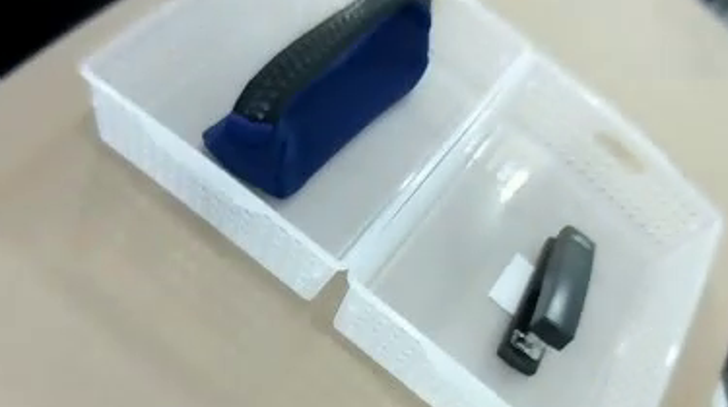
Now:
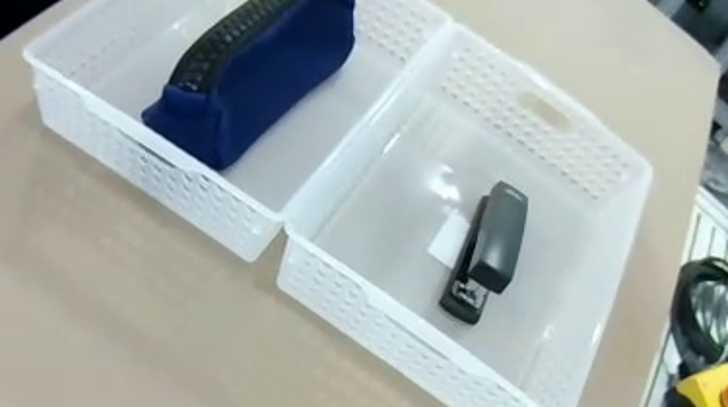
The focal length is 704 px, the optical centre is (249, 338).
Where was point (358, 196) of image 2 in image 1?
[422, 232]
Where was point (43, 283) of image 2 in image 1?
[94, 312]
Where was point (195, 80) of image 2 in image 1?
[261, 109]
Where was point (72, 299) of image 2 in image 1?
[123, 330]
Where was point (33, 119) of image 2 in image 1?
[90, 131]
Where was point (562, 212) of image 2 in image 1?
[626, 256]
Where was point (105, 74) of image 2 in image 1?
[167, 86]
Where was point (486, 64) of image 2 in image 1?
[562, 98]
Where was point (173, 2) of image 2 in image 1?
[241, 11]
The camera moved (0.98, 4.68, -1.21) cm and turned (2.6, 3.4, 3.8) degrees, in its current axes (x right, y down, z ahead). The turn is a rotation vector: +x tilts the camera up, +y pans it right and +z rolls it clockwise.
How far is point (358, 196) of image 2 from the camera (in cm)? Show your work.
Same point in image 1: (422, 232)
Lens distortion: small
With the camera's turn undone = (422, 232) rotated by (-2.6, -3.4, -3.8) degrees = (371, 256)
Parallax in y = 256 - 196 = 60 px
Pixels from centre = 256 - 338 = -82 px
Depth = (focal length · move down - pixels from centre · move ahead) / parallax = (704 · 4.68 - (-82) · (-1.21)) / 60 = (3294.72 - 99.22) / 60 = 3195.5 / 60 = 53.3 cm
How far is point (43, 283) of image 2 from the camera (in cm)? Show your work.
Same point in image 1: (94, 312)
Lens distortion: small
With the camera's turn undone = (94, 312) rotated by (-2.6, -3.4, -3.8) degrees = (49, 356)
Parallax in y = 356 - 283 = 73 px
Pixels from centre = 356 - 338 = 18 px
Depth = (focal length · move down - pixels from centre · move ahead) / parallax = (704 · 4.68 - 18 · (-1.21)) / 73 = (3294.72 - (-21.78)) / 73 = 3316.5 / 73 = 45.4 cm
